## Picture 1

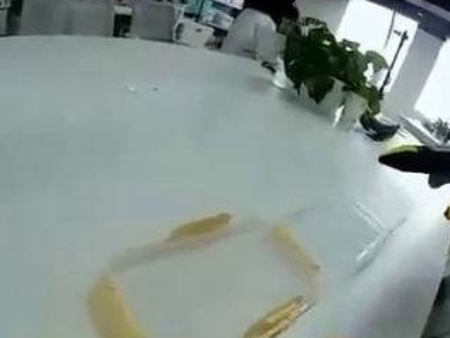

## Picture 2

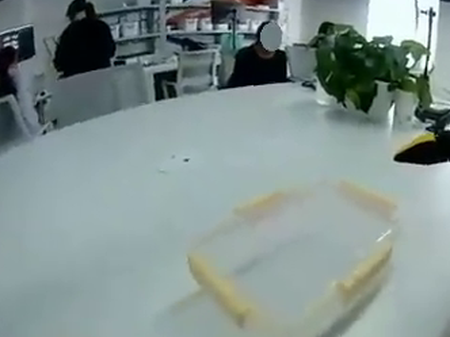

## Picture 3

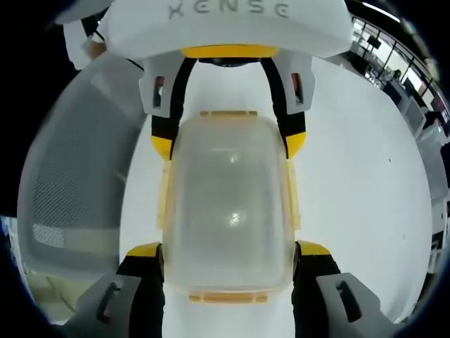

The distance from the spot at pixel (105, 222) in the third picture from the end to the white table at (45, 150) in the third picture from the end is 13.3 centimeters.
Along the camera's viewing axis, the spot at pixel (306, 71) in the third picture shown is 6.9 centimeters out.
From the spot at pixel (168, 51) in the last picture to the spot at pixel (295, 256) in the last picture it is 15.9 centimeters.
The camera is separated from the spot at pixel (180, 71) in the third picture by 7.7 centimeters.
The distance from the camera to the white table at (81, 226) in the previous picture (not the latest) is 36.1 centimeters.
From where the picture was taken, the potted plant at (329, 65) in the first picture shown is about 82.0 centimeters away.
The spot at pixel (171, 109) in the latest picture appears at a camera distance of 10.2 centimeters.
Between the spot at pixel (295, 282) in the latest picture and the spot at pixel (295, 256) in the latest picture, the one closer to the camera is the spot at pixel (295, 282) in the latest picture.
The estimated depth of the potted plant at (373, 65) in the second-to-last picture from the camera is 66.3 centimeters.
